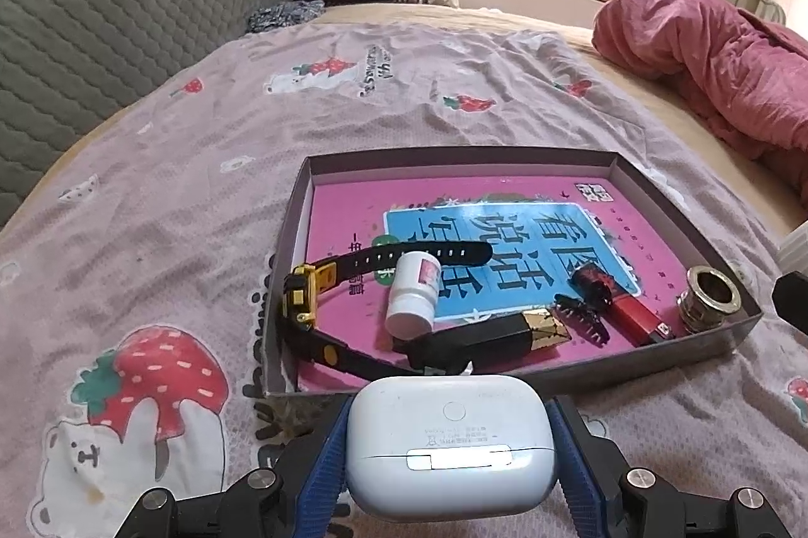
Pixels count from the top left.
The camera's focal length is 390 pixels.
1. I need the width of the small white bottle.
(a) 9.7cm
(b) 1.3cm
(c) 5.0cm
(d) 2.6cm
d
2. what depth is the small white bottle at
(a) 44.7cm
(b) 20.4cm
b
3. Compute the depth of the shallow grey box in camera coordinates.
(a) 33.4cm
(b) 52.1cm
a
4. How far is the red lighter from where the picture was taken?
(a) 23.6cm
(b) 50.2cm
a
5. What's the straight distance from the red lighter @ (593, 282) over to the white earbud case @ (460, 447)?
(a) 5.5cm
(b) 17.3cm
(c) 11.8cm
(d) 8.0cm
b
